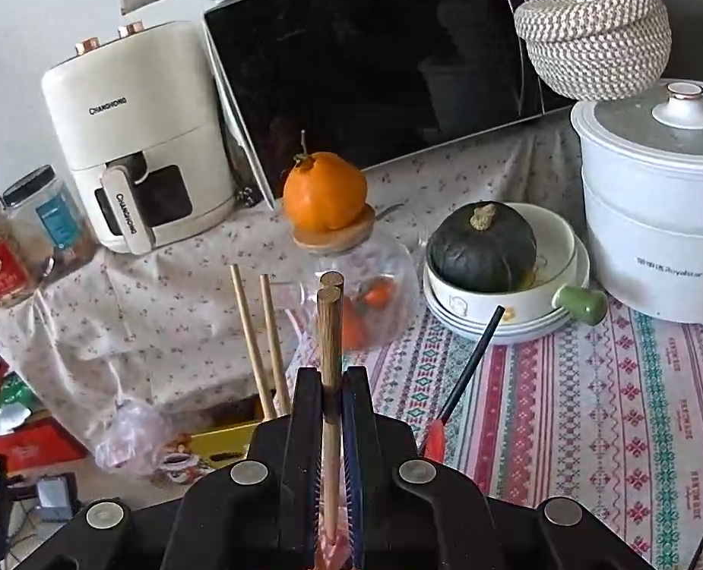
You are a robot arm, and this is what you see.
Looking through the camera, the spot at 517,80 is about 527 mm away.
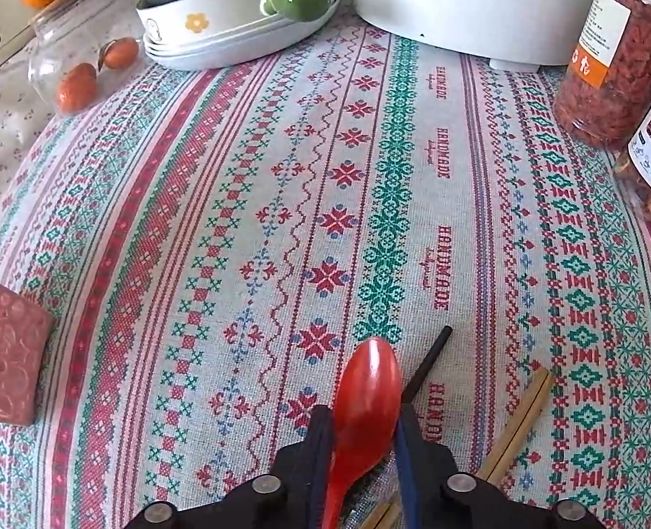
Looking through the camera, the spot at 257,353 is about 141 mm away.
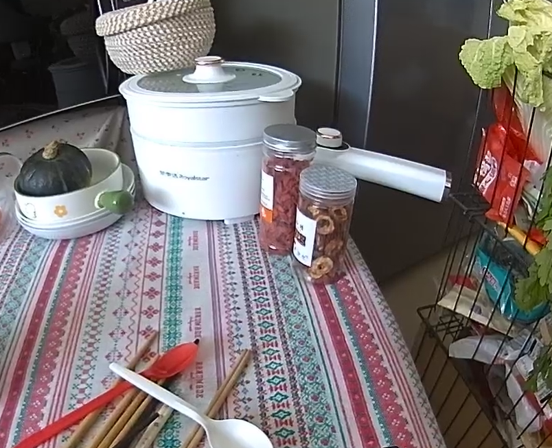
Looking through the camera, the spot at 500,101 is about 400 mm away.
